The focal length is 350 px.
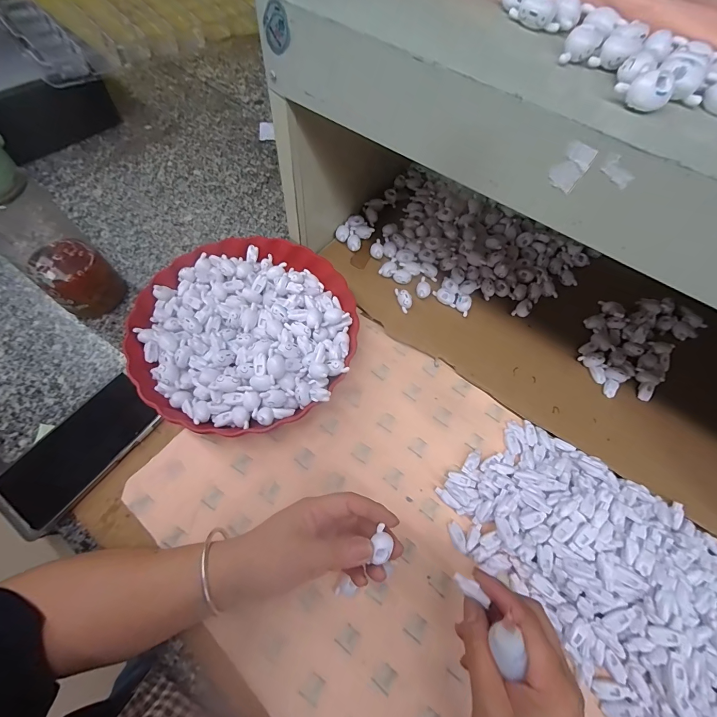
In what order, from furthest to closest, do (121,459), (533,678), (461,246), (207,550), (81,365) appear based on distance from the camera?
(461,246) → (81,365) → (121,459) → (207,550) → (533,678)

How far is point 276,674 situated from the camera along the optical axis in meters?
0.288

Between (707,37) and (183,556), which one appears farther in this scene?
(183,556)

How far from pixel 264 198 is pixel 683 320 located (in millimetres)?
606

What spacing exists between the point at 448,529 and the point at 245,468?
21.4cm

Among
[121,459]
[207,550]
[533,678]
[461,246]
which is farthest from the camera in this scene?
[461,246]

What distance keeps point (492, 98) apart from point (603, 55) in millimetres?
80

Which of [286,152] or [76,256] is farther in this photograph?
[76,256]

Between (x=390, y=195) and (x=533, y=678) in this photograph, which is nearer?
(x=533, y=678)

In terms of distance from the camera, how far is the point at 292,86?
0.272 metres

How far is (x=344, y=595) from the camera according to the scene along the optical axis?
12.28 inches

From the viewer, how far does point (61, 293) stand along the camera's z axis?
0.377 meters

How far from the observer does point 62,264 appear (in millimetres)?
378

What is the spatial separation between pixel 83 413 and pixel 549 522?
0.479m

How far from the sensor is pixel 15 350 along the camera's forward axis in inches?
15.84

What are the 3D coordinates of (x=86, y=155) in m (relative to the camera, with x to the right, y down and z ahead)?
(-0.437, -0.328, 0.557)

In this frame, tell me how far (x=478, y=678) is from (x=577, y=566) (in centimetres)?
14.6

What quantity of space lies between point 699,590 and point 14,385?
71.5 centimetres

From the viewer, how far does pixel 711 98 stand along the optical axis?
19.6 cm

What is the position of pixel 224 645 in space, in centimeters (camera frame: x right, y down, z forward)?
(-11.4, 24.5, 29.6)

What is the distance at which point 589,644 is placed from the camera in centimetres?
29.9

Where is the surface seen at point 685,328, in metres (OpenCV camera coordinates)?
(0.414, -0.038, 0.439)

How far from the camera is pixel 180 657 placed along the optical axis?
11.60 inches
